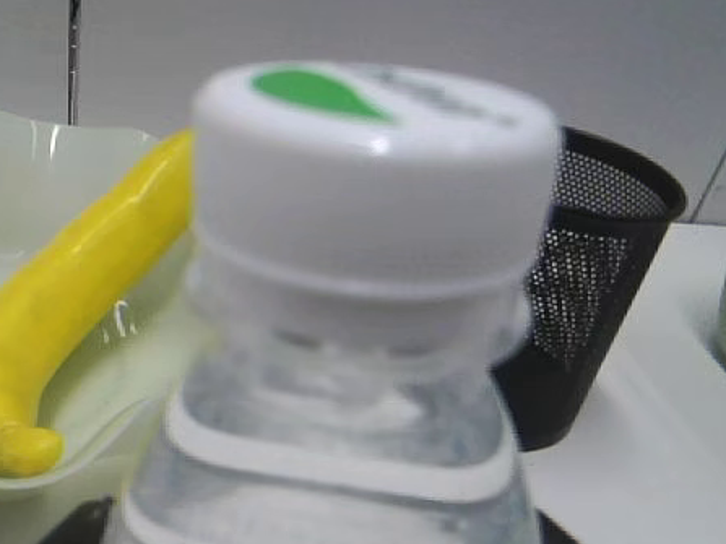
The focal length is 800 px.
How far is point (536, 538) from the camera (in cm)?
10.3
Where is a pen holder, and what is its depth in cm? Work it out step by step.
Pixel: (616, 200)
Opposite edges: (543, 447), (630, 149)
Size in the image = √((630 − 543)² + (447 − 149)²) = 310 px
Physical size ≈ 11.4 cm
Depth = focal length × physical size ÷ size in the image = 800 × 11.4 ÷ 310 = 29.4 cm
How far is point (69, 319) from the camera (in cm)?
27.4
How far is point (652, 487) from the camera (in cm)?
29.5
